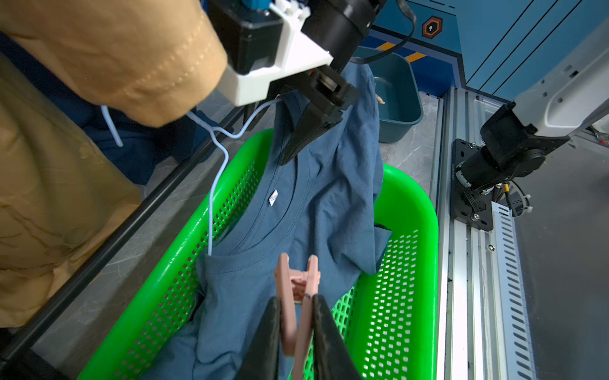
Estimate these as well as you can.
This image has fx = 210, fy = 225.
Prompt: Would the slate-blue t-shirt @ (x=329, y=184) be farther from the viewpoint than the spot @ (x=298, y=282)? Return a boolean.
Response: true

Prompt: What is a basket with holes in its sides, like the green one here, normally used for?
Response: It is normally used for holding and carrying laundry.

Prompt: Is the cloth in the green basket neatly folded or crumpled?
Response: Crumpled and loosely draped.

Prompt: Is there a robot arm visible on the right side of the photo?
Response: Yes, there is.

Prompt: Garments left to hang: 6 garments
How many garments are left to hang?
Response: 6 garments.

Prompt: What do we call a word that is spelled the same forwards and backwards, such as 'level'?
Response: A word that reads the same in both directions is called a palindrome.

